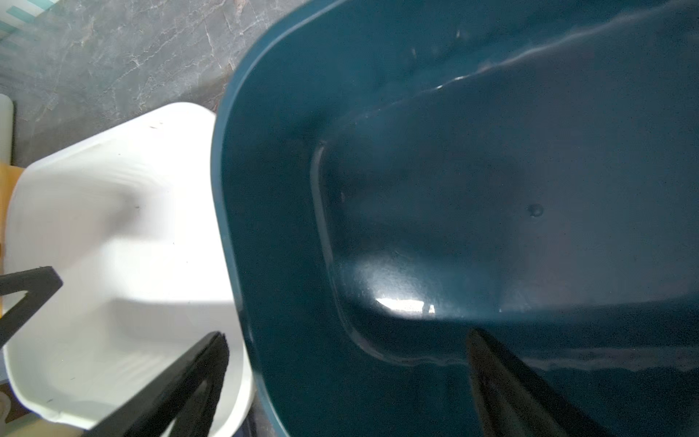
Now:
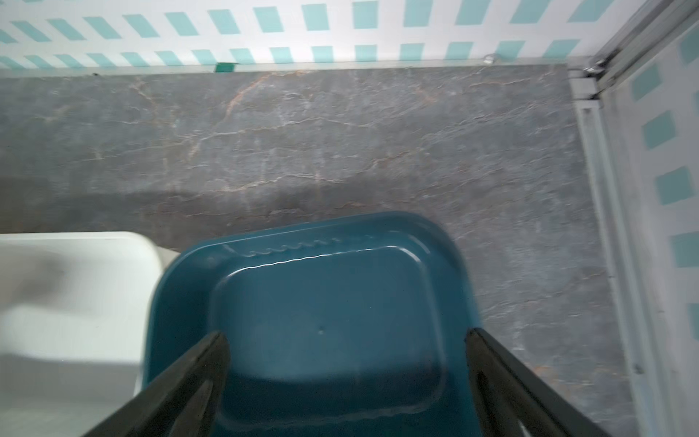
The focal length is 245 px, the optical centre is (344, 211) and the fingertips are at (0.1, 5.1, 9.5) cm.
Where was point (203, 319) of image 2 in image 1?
[313, 220]
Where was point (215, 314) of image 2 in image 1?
[326, 209]
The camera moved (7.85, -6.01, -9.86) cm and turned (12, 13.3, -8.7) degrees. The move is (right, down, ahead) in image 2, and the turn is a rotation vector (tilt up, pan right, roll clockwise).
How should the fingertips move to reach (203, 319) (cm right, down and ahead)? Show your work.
Match in image 1: (313, 220)
Lens distortion: small, but non-square pixels can throw off triangulation
Depth by eye: about 23.2 cm
Right of the camera: about -13.4 cm
Down from the camera: about 9.5 cm
Offset = (right, down, depth) - fingertips = (-13.4, 9.5, 23.2) - (0.1, 5.1, 9.5) = (-13.5, 4.4, 13.7) cm
Between the fingers? no
